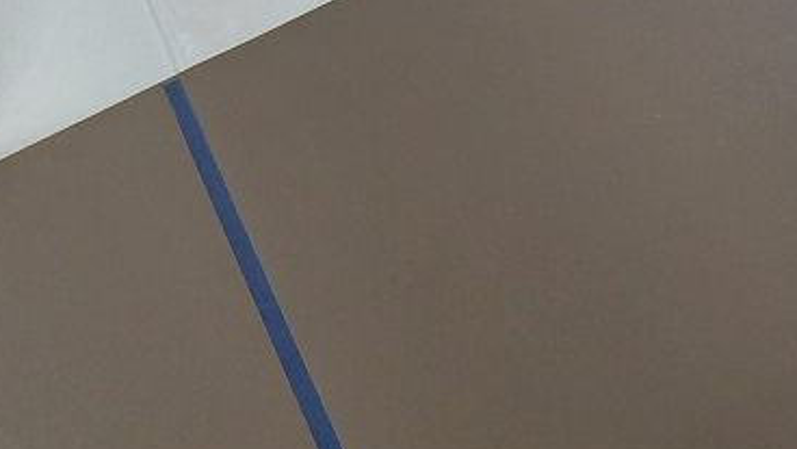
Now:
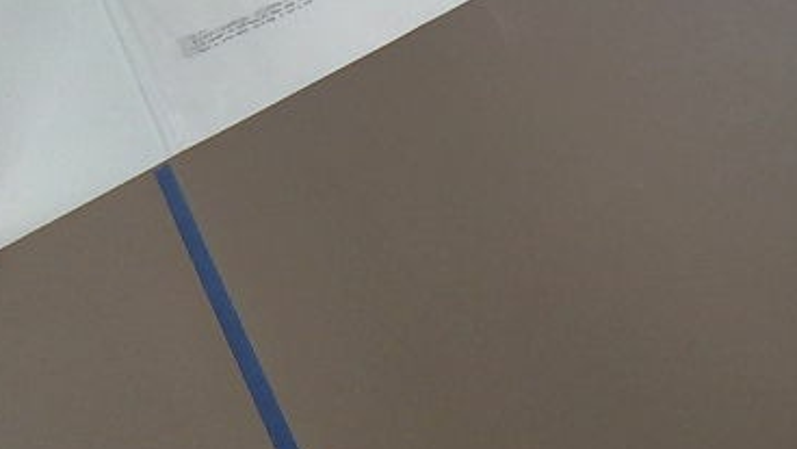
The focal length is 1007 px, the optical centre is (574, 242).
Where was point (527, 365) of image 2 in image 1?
[536, 290]
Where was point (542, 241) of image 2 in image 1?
[555, 169]
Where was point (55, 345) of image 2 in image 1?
[59, 254]
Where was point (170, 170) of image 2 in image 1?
[179, 84]
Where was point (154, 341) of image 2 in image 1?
[160, 253]
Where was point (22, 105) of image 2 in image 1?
[29, 19]
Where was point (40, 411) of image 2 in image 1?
[43, 318]
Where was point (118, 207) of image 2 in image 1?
[126, 118]
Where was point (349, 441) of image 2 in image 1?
[355, 359]
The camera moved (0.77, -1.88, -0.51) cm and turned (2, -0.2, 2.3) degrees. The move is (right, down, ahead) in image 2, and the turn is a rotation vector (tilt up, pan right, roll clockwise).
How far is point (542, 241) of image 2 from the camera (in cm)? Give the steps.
Match in image 1: (555, 169)
Lens distortion: small
With the camera's turn undone = (555, 169) rotated by (-2, 0.2, -2.3) degrees = (556, 205)
Shift in y = 205 − 241 = -36 px
Pixels from centre = 205 − 242 = -37 px
Depth = (focal length × move down − pixels from centre × move ahead) / shift = (1007 × (-1.88) − (-37) × (-0.51)) / (-36) = (-1893.16 − 18.87) / (-36) = -1912.03 / (-36) = 53.1 cm
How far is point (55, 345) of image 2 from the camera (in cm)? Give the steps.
Match in image 1: (59, 254)
Lens distortion: small
With the camera's turn undone = (59, 254) rotated by (-2, 0.2, -2.3) degrees = (64, 310)
Shift in y = 310 − 345 = -35 px
Pixels from centre = 310 − 242 = 68 px
Depth = (focal length × move down − pixels from centre × move ahead) / shift = (1007 × (-1.88) − 68 × (-0.51)) / (-35) = (-1893.16 − (-34.68)) / (-35) = -1858.48 / (-35) = 53.1 cm
